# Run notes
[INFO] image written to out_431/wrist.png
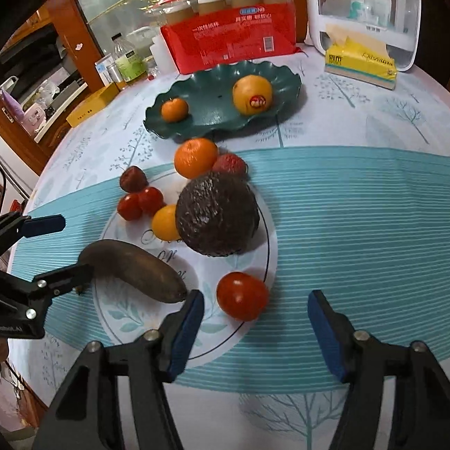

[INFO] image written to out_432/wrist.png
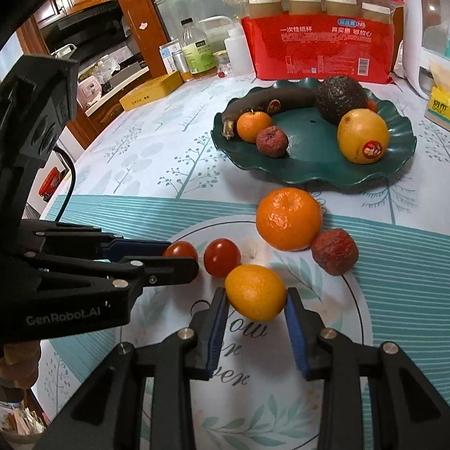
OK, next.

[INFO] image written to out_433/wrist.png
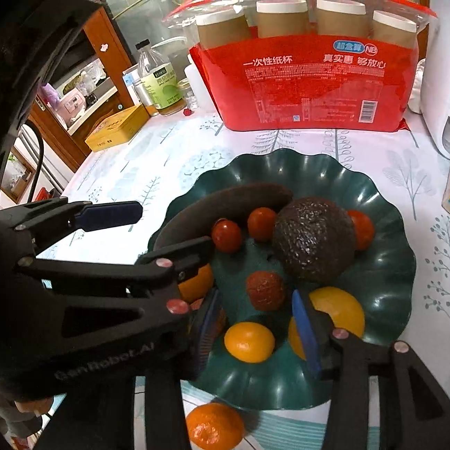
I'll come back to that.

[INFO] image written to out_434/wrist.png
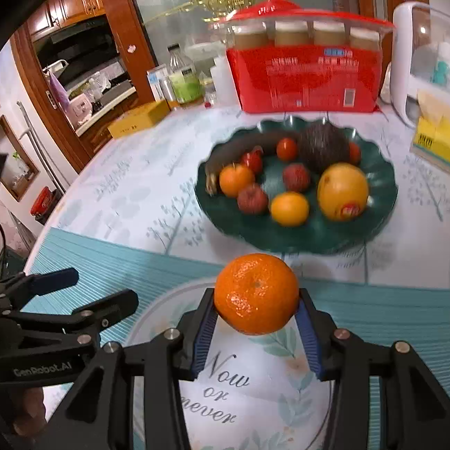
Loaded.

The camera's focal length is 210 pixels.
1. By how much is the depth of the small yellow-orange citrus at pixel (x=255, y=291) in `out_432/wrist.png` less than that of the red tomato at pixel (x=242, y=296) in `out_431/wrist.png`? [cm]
2.8 cm
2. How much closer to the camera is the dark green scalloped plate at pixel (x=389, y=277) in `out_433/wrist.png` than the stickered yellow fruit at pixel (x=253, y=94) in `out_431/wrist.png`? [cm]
6.2 cm
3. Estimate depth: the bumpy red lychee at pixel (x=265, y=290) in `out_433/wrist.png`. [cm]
14.4 cm
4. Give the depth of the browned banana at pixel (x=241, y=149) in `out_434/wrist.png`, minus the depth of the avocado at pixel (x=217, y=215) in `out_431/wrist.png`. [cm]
12.1 cm
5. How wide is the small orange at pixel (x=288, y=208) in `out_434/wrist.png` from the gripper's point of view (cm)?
3.7 cm
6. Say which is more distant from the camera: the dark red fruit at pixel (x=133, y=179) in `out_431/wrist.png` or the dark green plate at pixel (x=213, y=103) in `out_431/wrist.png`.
the dark green plate
